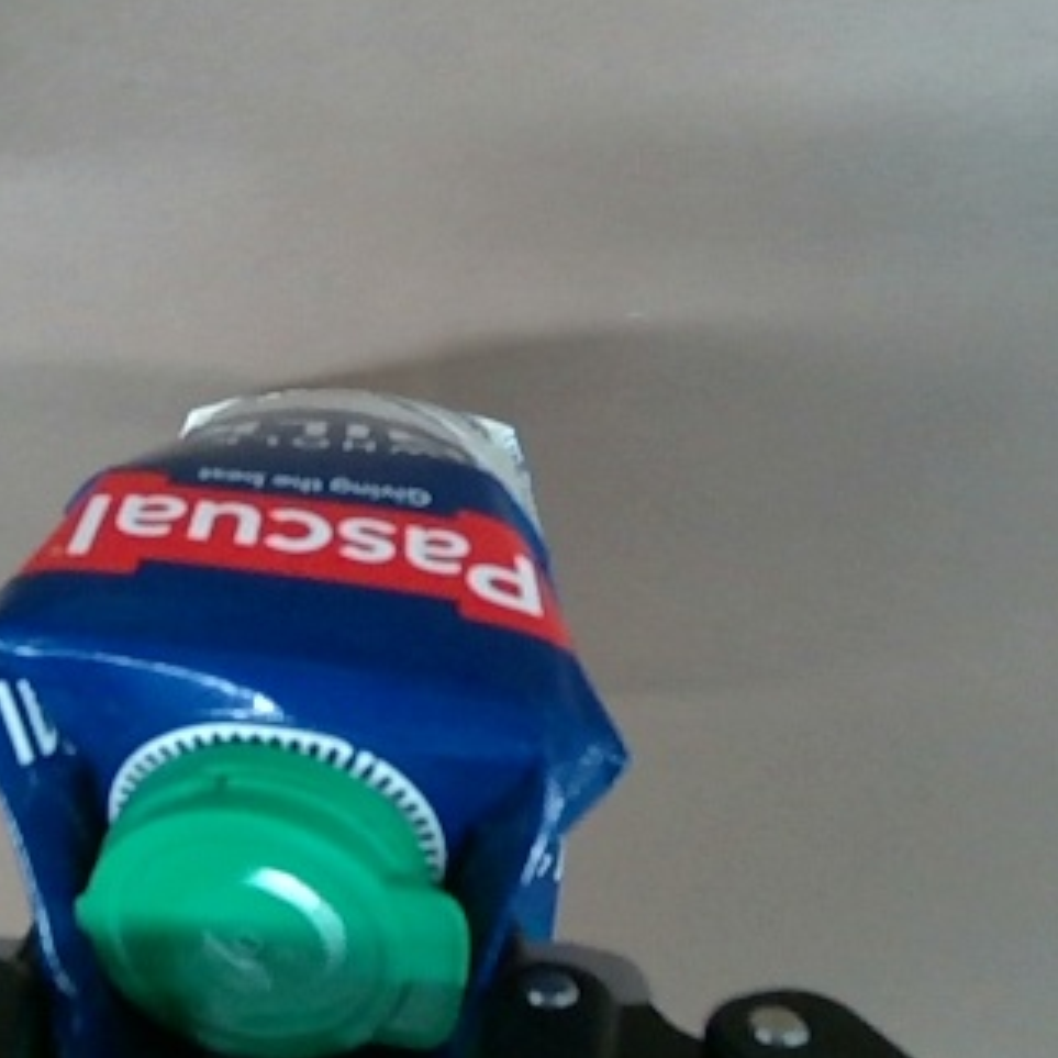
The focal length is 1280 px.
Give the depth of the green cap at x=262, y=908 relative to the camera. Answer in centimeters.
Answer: Approximately 11.5 cm
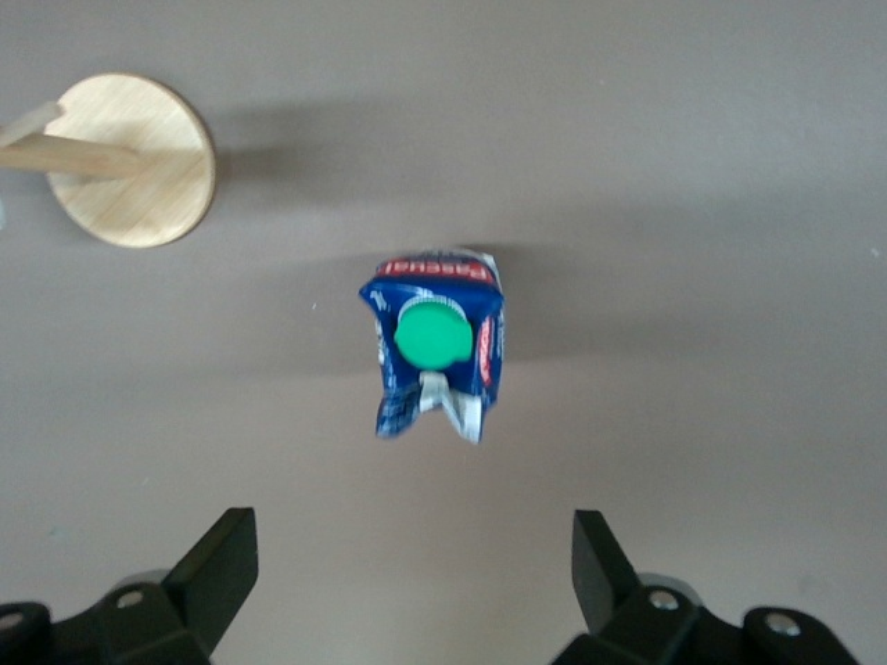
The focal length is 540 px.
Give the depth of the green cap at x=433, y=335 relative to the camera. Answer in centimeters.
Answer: Approximately 24.6 cm
